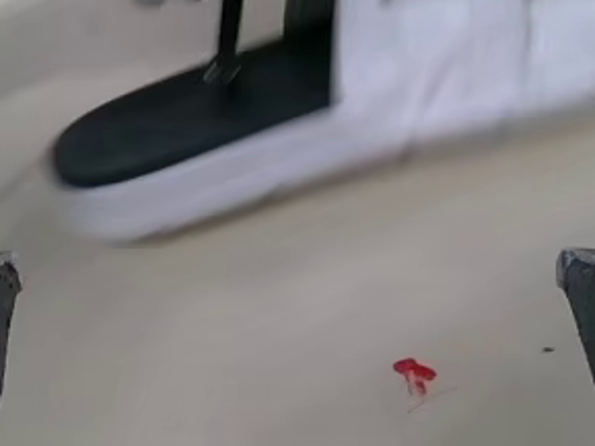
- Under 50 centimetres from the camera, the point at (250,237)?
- yep
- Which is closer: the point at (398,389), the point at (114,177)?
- the point at (398,389)
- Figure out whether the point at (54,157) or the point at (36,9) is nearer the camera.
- the point at (54,157)
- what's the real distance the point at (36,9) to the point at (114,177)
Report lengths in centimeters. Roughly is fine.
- approx. 18 centimetres
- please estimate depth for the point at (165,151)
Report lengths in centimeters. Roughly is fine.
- approx. 29 centimetres
